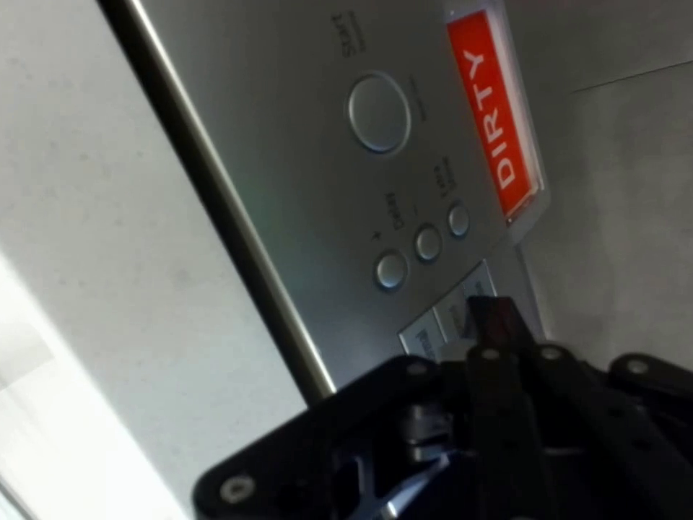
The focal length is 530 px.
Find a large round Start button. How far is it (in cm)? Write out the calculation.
Position in the image: (377, 105)
Edge pixels: (367, 76), (389, 151)
Size in pixels = √((389 - 367)² + (151 - 76)²) = 78 px
Physical size ≈ 2.1 cm
Depth = focal length × physical size / size in pixels = 530 × 2.1 / 78 = 14.3 cm
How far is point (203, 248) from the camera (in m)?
0.12
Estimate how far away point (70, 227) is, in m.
0.10
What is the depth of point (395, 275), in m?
0.15
